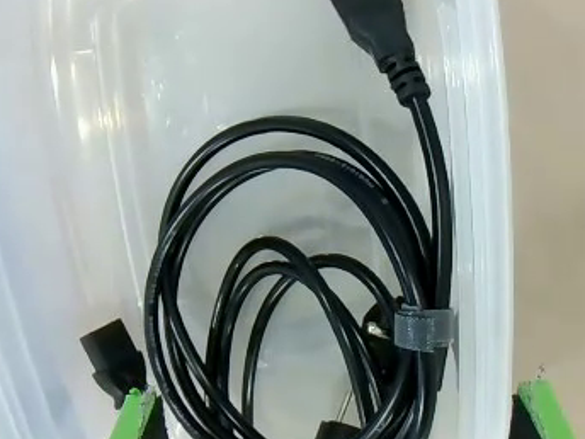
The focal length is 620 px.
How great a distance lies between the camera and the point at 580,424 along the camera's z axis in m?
0.278

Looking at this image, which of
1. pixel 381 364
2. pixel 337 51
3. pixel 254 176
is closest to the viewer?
pixel 381 364

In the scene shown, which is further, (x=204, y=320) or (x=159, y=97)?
(x=204, y=320)

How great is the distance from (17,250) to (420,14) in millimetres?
202

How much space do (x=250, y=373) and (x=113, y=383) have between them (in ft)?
0.224

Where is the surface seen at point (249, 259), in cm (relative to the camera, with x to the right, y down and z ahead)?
(-2.0, 1.8, 27.5)

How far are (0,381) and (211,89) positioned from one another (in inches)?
6.23

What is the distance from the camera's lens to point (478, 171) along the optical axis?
142 millimetres

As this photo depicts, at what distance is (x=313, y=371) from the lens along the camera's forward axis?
0.953 feet

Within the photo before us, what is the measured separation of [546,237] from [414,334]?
11.0 cm

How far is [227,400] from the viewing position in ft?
0.856

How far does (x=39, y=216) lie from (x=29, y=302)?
0.130ft

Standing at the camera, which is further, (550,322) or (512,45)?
(550,322)

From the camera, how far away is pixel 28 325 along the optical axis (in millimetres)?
264

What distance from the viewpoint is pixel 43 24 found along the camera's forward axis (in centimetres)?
25.9

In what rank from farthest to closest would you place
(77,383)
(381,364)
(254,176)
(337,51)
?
(77,383) → (254,176) → (337,51) → (381,364)

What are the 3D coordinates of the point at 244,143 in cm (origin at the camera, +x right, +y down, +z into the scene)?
(-2.1, -3.3, 26.6)

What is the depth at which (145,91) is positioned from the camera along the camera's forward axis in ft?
0.885

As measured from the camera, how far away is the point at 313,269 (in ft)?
0.789

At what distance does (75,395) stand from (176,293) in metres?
0.079

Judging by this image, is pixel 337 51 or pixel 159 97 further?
pixel 159 97

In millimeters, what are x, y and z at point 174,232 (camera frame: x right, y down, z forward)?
(-51, 5, 263)

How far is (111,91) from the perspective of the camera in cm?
27.2
